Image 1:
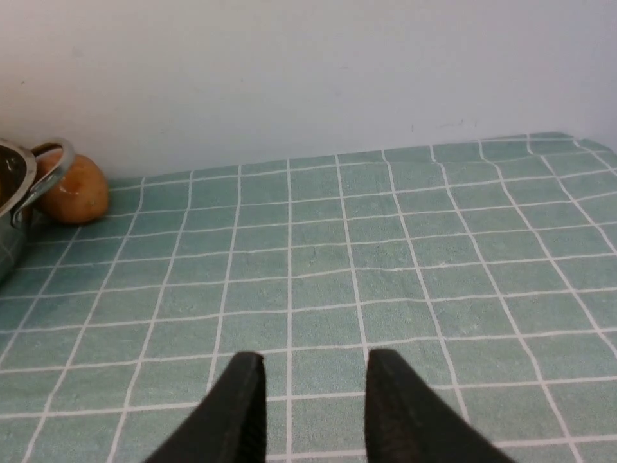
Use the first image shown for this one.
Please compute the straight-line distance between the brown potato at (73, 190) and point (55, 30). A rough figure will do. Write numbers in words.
Fourteen centimetres

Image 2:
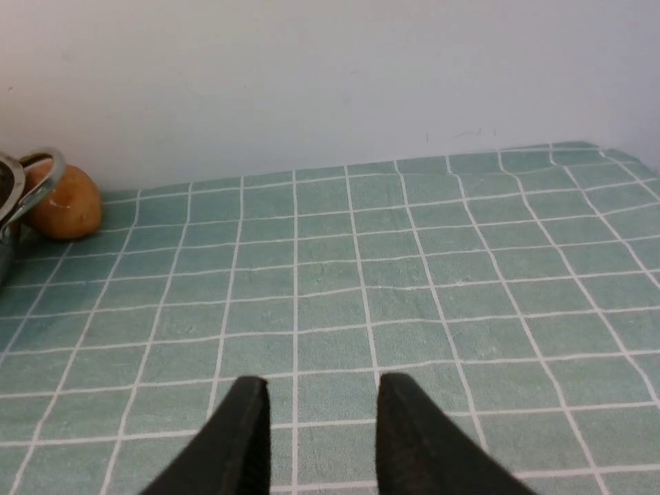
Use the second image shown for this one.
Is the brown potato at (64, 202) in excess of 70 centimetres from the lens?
No

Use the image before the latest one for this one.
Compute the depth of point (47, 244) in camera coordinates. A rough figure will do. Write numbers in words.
Fifty centimetres

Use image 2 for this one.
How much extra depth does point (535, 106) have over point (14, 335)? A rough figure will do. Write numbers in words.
Thirteen centimetres

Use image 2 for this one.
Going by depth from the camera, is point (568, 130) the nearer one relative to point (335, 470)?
No

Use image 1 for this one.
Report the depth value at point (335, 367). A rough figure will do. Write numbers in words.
Thirty-two centimetres

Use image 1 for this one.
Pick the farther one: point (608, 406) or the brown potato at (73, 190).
The brown potato at (73, 190)

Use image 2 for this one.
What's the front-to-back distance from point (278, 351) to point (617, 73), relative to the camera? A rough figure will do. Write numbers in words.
Seventeen centimetres

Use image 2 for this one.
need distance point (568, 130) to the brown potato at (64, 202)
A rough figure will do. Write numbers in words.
Forty-three centimetres

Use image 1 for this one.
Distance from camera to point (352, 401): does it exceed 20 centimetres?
Yes

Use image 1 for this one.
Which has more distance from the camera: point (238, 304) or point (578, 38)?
Point (578, 38)

